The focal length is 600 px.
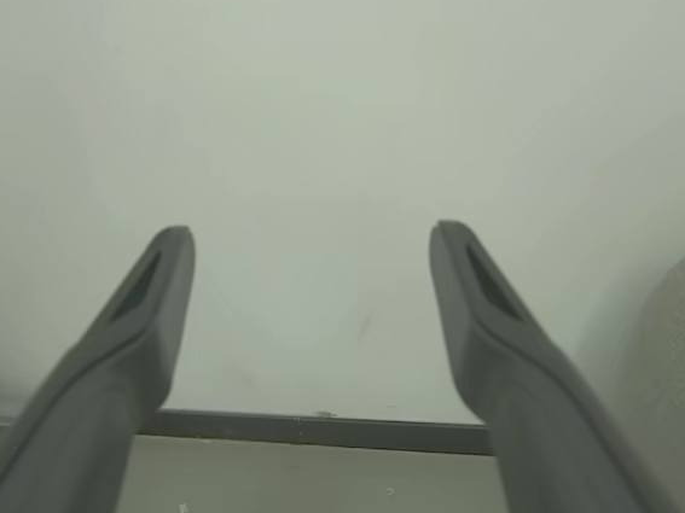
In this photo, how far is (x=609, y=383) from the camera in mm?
684

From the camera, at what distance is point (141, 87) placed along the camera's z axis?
592 mm

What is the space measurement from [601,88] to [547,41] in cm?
6.2

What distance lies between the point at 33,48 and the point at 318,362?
0.48 m

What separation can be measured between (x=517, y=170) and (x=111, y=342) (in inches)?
21.25

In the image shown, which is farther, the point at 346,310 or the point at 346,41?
the point at 346,310

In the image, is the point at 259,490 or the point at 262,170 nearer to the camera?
the point at 262,170

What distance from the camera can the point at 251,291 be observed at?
2.304 ft

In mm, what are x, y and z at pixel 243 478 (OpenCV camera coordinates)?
(-128, 286, 779)

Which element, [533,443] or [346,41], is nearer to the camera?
[533,443]

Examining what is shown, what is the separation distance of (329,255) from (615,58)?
1.072ft

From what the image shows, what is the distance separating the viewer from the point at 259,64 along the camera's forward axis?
56.2cm

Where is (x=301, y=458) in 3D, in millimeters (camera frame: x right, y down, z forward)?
(-55, 264, 801)

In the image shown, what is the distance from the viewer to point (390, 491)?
29.34 inches

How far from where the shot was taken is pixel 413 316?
2.245ft

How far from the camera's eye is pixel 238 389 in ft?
2.58

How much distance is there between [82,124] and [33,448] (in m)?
0.63

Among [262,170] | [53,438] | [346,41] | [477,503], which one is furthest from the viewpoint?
[477,503]

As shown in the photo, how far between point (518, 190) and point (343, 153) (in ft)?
0.56

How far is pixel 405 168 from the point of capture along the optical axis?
59.5 cm

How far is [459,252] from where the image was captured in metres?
0.10

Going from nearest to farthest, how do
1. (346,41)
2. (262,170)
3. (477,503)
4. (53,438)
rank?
1. (53,438)
2. (346,41)
3. (262,170)
4. (477,503)

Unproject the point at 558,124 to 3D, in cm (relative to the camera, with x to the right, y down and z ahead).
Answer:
(19.1, -11.8, 55.0)
